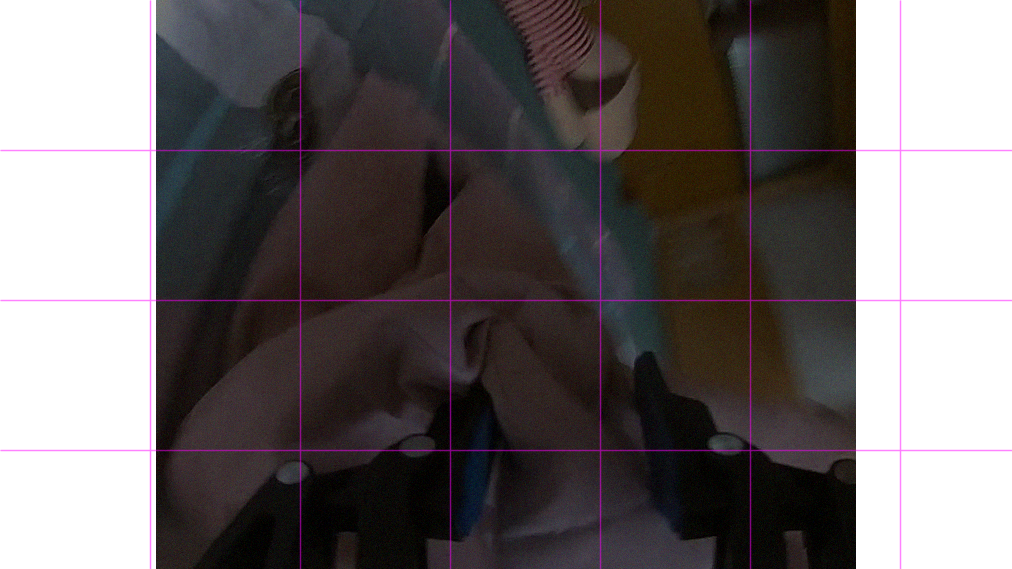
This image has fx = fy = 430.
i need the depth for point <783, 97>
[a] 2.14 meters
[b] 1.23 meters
b
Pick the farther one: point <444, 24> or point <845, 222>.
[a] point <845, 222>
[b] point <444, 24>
a
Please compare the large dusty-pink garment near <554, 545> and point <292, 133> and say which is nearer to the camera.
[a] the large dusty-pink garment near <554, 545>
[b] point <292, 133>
a
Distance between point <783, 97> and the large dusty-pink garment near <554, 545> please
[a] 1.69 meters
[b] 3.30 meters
a
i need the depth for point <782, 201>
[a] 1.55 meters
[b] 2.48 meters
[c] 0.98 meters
a
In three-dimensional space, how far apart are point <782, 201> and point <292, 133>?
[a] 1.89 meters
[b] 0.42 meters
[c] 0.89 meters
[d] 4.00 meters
a
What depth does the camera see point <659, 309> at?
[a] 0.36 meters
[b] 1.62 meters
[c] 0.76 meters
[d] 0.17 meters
b
